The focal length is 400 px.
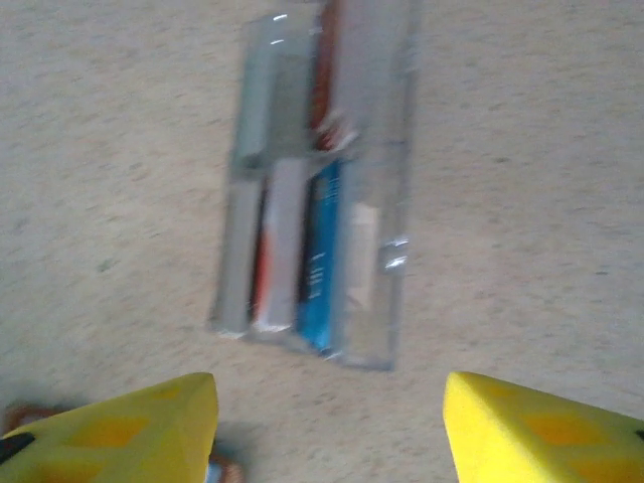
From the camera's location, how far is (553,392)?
0.259 metres

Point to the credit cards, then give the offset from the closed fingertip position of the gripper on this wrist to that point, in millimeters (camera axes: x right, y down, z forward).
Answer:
[320, 253], offset (-3, -31, 96)

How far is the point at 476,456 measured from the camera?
7.5 cm

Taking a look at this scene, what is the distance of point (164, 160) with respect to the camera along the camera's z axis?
27.3cm

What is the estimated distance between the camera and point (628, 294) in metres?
0.268

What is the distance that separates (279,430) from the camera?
254mm

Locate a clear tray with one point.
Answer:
(387, 303)

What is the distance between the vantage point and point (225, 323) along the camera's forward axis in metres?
0.207

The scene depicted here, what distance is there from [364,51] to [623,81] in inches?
8.30

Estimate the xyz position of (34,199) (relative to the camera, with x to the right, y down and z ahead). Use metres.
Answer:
(-0.198, -0.032, 0.268)

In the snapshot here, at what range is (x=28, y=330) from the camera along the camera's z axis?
25.8 centimetres

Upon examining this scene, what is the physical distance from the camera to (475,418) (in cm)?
7.5

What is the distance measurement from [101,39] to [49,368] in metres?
0.232

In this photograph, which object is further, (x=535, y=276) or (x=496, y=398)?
(x=535, y=276)

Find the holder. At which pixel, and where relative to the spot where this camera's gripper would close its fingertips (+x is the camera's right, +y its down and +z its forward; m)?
(25, 413), offset (-0.193, 0.073, 0.159)

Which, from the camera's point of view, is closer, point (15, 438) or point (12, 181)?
point (15, 438)

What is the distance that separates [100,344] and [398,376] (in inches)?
7.81

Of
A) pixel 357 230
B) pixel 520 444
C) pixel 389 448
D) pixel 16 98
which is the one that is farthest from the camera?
pixel 16 98

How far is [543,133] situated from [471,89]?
0.061 m

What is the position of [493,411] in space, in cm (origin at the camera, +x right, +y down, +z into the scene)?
(3.0, 2.9, 6.9)
